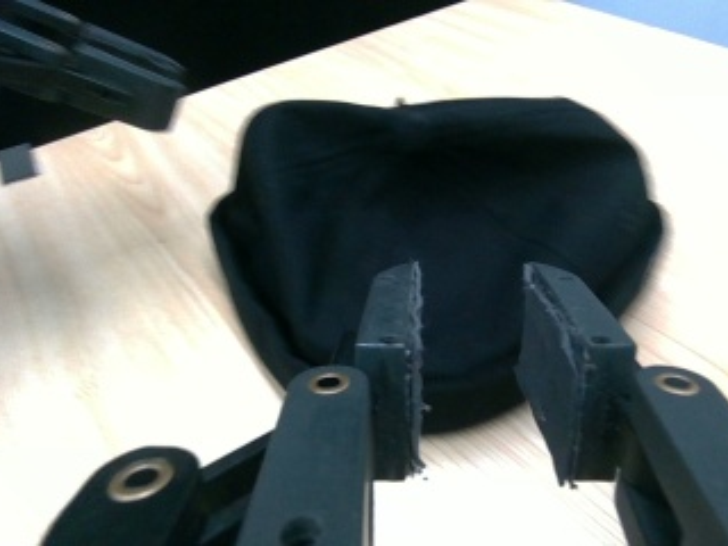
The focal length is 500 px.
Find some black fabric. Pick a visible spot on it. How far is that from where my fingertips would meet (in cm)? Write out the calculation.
Where the fingertips would meet: at (467, 310), depth ≈ 11.2 cm
Black fabric: at (478, 187), depth ≈ 21.0 cm
Forward = object depth - fingertip depth = 21.0 - 11.2 = 9.8 cm
Right of the fingertips ≈ 1.3 cm
Down from the fingertips ≈ -4.5 cm
Straight-line distance = √(forward² + right² + down²) = √(9.8² + 1.3² + (-4.5)²) = 10.9 cm
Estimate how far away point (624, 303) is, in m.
0.200
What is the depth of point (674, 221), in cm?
27.5
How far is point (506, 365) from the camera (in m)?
0.177
